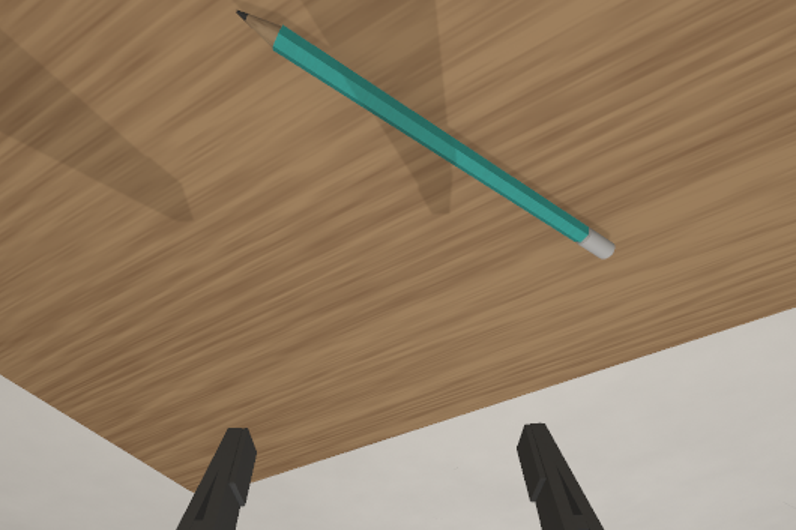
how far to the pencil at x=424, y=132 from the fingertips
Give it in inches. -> 3.7
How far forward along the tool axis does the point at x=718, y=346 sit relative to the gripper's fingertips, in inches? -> 2.9
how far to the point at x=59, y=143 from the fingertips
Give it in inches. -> 5.6
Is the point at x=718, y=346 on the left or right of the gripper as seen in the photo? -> right
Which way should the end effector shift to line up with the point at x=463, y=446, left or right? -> right
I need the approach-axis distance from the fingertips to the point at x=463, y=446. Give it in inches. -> 2.8
